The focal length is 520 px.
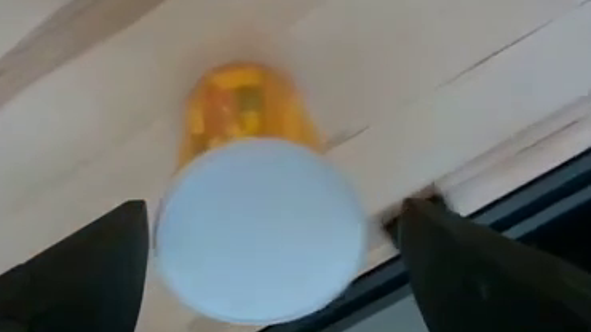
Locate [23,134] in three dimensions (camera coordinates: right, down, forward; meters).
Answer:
(-0.090, -0.010, 0.162)

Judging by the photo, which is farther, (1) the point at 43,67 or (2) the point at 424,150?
(2) the point at 424,150

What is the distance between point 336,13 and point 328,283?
0.272 ft

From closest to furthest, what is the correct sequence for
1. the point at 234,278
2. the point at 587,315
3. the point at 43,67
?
the point at 587,315 < the point at 234,278 < the point at 43,67

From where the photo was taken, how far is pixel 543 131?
0.20 m

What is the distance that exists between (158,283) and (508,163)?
5.50 inches

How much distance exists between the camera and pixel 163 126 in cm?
16.9

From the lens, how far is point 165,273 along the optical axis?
4.48 inches

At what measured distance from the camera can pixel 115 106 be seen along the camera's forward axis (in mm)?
162

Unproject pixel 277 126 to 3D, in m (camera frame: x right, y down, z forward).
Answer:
(-0.006, -0.011, 0.148)

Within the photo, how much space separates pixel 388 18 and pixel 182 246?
98 millimetres

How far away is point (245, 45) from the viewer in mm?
160

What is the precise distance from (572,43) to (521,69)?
1.8 centimetres

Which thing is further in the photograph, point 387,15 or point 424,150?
point 424,150

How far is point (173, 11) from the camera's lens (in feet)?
0.49

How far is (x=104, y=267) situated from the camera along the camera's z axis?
0.252 feet

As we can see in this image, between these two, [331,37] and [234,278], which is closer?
[234,278]

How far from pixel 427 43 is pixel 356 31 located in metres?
0.02

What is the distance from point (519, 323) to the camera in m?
0.08

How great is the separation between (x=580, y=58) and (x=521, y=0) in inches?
1.26

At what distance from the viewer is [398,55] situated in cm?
17.1

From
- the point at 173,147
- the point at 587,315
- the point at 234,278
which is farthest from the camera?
the point at 173,147

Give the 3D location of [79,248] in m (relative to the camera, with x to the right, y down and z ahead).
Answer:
(-0.034, 0.013, 0.078)
